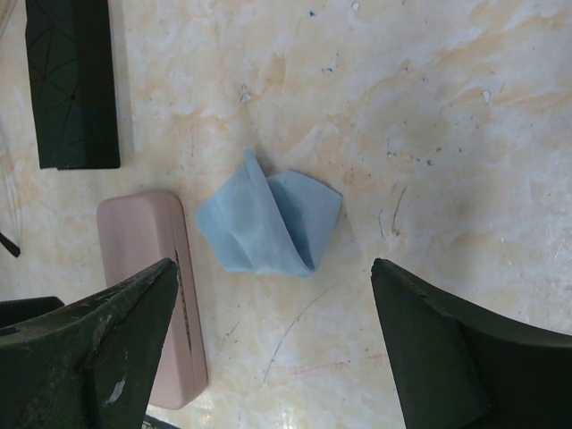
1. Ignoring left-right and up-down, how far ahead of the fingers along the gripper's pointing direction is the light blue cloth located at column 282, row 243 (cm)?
around 3.4 centimeters
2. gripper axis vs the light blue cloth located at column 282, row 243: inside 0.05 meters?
yes
